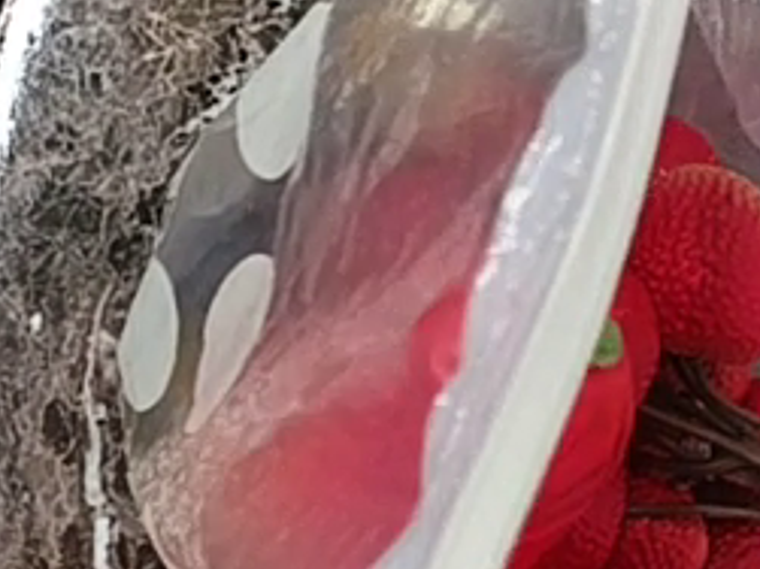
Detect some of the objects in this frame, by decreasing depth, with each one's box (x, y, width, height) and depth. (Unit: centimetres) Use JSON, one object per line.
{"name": "red artificial berry", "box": [705, 363, 49, 43], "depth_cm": 20.1}
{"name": "red artificial berry", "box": [612, 272, 48, 128], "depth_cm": 18.0}

